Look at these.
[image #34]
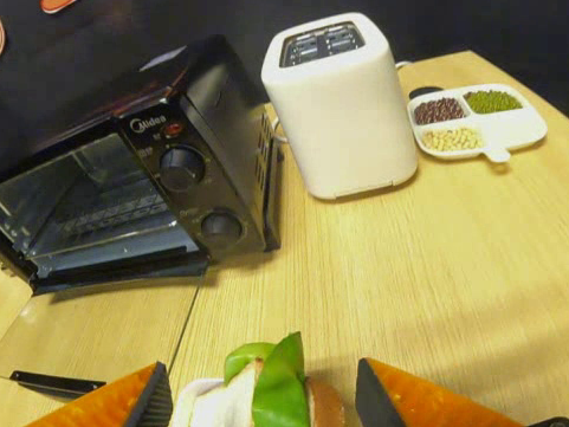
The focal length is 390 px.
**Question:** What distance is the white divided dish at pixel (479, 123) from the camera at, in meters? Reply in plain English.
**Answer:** The white divided dish at pixel (479, 123) appears at a camera distance of 0.387 meters.

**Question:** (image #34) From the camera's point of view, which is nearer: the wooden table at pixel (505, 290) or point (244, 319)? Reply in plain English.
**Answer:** Between the wooden table at pixel (505, 290) and point (244, 319), the one more in the foreground is the wooden table at pixel (505, 290).

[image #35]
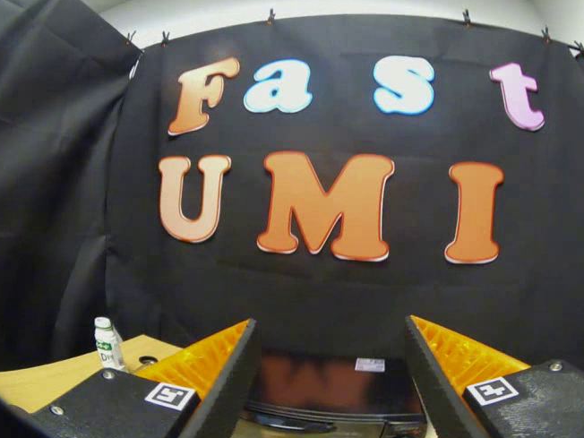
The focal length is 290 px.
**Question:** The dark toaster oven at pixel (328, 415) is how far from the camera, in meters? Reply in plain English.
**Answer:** The dark toaster oven at pixel (328, 415) lies at roughly 0.401 meters from the camera.

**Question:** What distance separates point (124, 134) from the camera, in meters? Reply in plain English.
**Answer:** Looking through the camera, point (124, 134) is about 0.921 meters away.

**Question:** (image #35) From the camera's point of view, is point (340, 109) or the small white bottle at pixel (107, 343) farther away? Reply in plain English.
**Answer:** Of the small white bottle at pixel (107, 343) and point (340, 109), the one with the larger depth is point (340, 109).

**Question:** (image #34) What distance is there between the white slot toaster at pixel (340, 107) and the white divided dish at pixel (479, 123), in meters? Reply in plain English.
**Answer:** Straight-line distance, the white slot toaster at pixel (340, 107) to the white divided dish at pixel (479, 123): 0.188 meters.

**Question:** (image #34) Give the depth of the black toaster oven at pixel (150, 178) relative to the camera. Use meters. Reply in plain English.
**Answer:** The camera is separated from the black toaster oven at pixel (150, 178) by 0.283 meters.

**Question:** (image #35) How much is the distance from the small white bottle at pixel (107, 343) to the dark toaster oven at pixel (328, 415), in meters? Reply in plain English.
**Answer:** The dark toaster oven at pixel (328, 415) lies at a distance from the small white bottle at pixel (107, 343) of about 0.431 meters.

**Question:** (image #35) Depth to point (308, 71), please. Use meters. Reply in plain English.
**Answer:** Point (308, 71) sits 0.788 meters from the camera.

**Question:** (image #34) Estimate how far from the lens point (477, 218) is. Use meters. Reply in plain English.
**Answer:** Point (477, 218) is at a depth of 0.317 meters.

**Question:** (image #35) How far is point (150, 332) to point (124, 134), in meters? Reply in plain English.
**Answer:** Going straight from point (150, 332) to point (124, 134) covers 0.803 meters.

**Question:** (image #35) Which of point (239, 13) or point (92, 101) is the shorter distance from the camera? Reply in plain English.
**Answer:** Of point (239, 13) and point (92, 101), nearest the camera position is point (92, 101).

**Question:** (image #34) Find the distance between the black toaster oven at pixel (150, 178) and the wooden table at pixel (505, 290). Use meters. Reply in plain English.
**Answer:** The straight-line distance between the black toaster oven at pixel (150, 178) and the wooden table at pixel (505, 290) is 0.288 meters.

